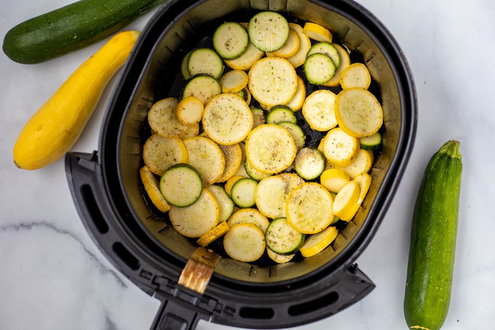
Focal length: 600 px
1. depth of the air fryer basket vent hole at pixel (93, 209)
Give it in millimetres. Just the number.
499
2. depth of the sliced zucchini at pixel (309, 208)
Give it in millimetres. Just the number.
563
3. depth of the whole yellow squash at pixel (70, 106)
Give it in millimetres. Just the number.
567
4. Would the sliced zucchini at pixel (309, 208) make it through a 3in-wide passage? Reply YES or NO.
YES
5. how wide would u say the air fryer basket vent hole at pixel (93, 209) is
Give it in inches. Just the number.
0.4
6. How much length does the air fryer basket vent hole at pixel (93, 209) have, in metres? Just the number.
0.044
